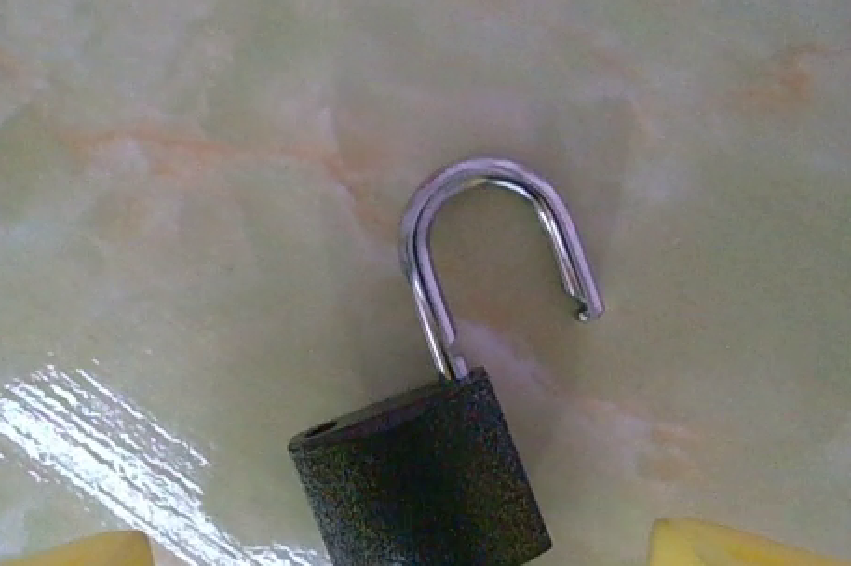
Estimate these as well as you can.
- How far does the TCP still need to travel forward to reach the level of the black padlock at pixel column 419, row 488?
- Close to 0.5 inches.
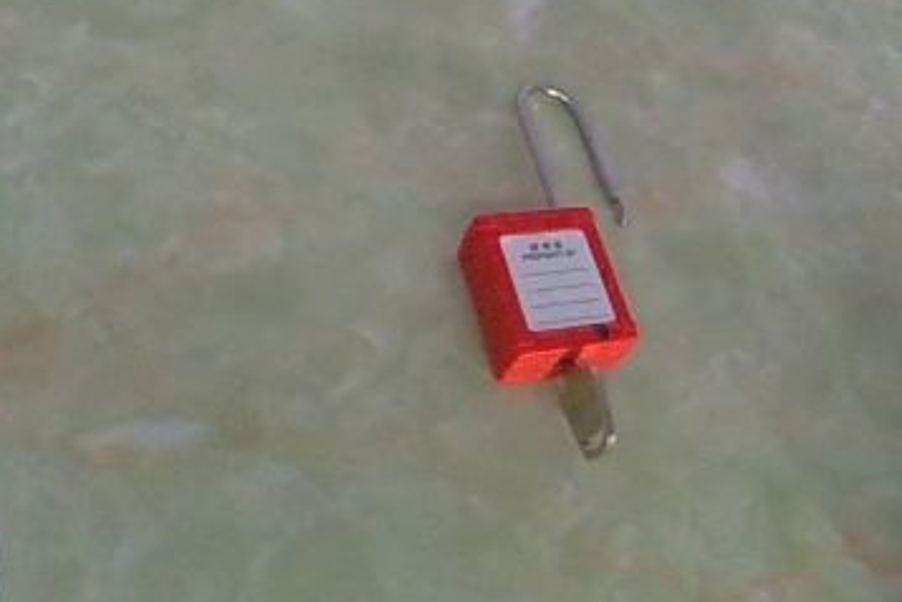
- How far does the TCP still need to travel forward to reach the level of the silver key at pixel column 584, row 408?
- Close to 5.5 inches.
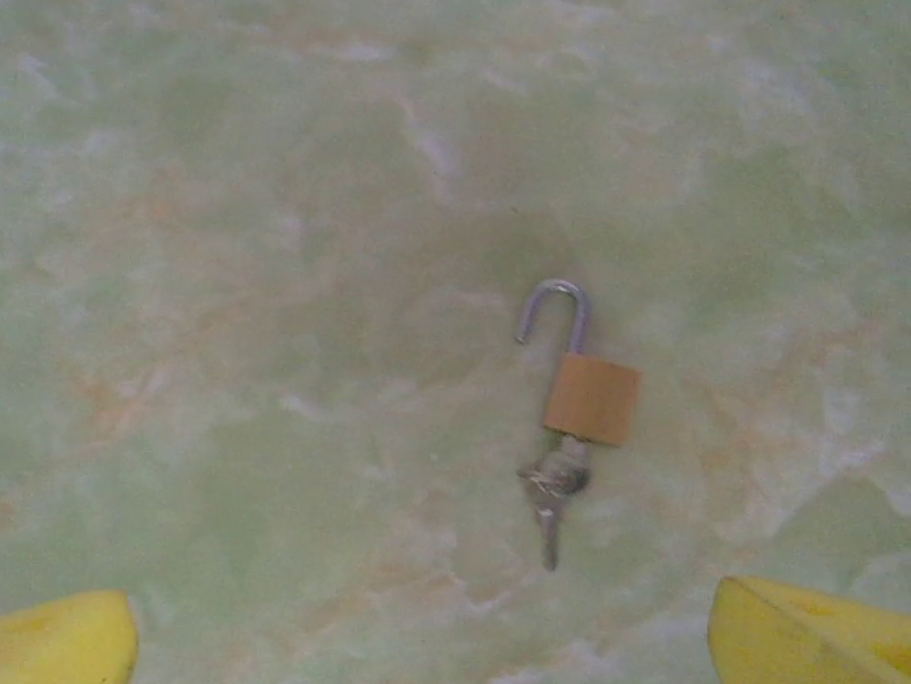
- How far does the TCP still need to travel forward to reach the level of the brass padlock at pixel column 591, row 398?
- Close to 3.8 inches.
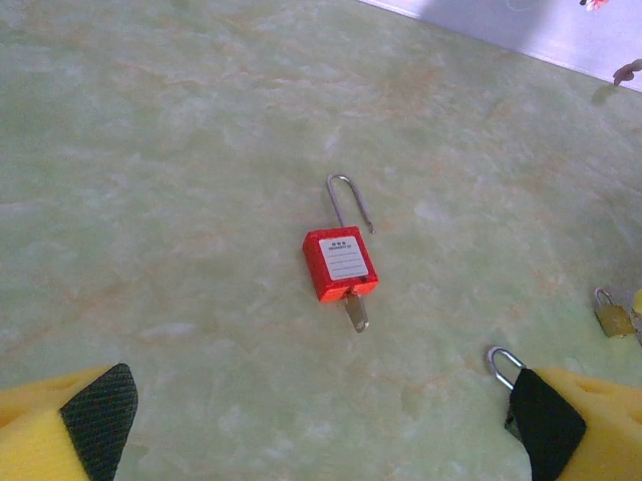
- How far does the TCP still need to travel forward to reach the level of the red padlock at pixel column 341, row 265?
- Close to 5.9 inches.
